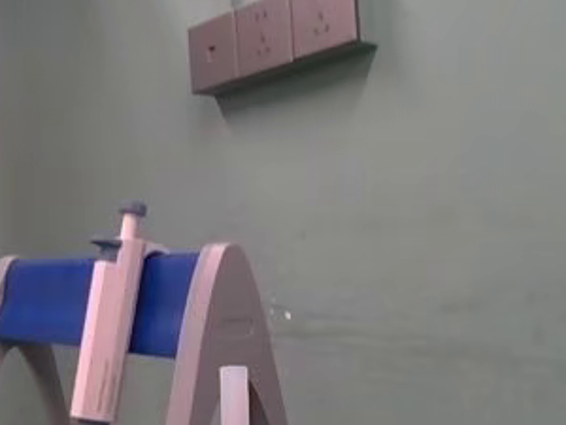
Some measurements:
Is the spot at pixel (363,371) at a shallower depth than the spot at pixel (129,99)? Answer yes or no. yes
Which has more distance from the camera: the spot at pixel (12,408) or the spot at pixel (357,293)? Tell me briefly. The spot at pixel (12,408), it's more distant.
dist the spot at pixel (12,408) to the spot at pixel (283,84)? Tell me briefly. I get 90.9 centimetres.
